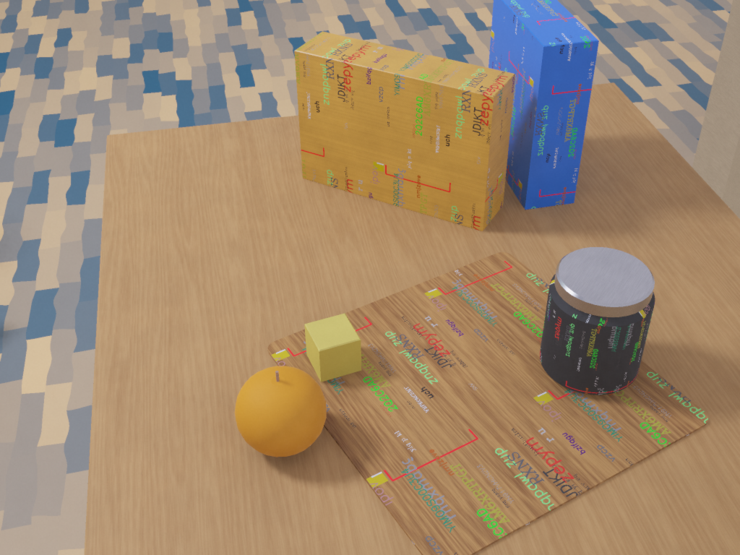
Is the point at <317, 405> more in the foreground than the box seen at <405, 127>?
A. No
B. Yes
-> B.
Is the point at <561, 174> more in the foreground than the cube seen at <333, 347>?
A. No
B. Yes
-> A.
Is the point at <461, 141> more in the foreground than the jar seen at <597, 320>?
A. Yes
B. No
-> B.
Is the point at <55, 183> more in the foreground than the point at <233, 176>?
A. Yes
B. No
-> B.
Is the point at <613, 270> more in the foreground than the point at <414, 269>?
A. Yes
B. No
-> A.
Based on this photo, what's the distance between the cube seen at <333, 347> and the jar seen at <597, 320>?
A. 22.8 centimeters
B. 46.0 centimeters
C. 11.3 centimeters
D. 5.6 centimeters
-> A.
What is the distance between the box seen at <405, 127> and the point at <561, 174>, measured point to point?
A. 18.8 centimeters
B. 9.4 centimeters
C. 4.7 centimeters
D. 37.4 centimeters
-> A.
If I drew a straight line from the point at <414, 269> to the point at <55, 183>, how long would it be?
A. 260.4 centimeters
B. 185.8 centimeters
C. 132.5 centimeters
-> B.
